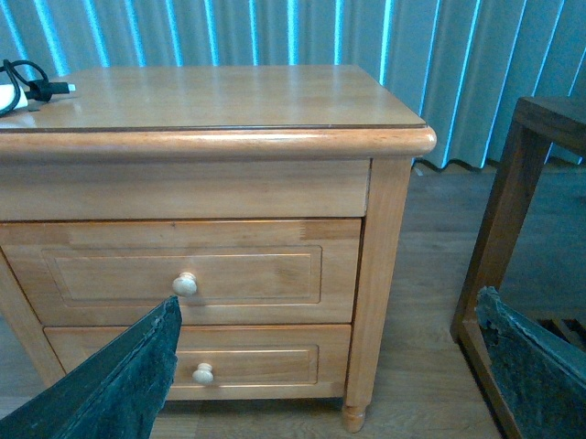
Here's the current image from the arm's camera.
end effector centering move for the white plug (centimeters; positive means right and down): [-28.8, -0.6]
L/R of the small round knob at (184,285) w.r.t. gripper: left
the small round knob at (184,285) forward distance from tips along the approach axis (centimeters): 22.0
fingertips → the drawer at (261,272) (centimeters): 29.8
